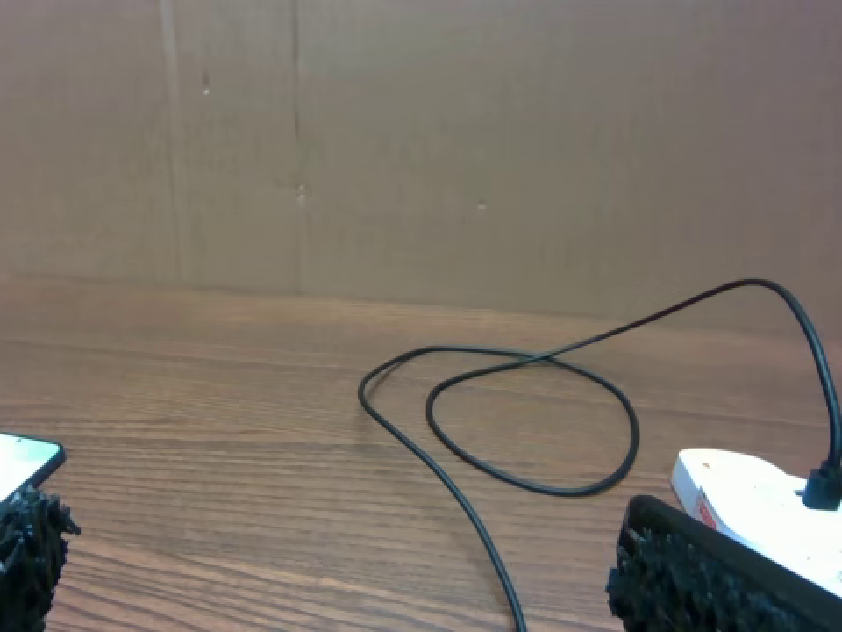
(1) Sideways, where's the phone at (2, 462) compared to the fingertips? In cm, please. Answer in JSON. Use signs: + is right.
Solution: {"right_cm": -23.1}
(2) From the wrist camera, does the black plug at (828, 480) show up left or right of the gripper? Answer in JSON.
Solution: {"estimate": "right"}
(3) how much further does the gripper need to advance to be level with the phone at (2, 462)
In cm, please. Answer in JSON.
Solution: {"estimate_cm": 22.9}
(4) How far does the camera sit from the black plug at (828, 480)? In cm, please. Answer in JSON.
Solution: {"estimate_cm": 26.6}
